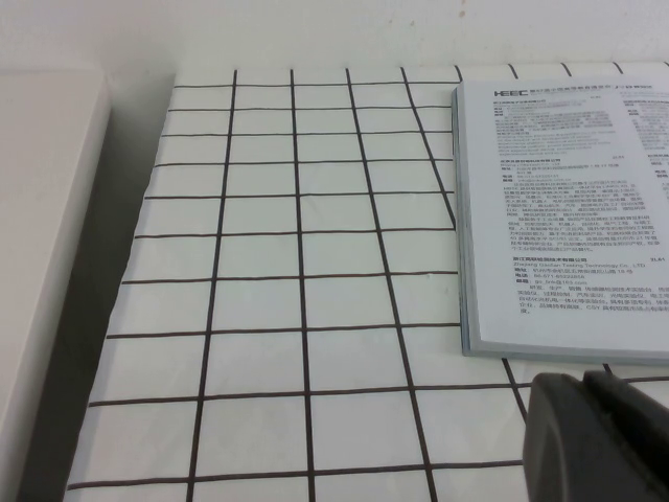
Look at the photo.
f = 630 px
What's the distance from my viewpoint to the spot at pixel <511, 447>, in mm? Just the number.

292

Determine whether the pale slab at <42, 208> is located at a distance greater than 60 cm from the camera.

No

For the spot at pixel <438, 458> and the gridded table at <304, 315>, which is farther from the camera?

gridded table at <304, 315>

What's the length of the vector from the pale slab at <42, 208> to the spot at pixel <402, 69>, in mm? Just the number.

353

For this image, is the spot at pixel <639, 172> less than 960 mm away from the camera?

Yes

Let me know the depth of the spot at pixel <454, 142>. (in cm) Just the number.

50.4

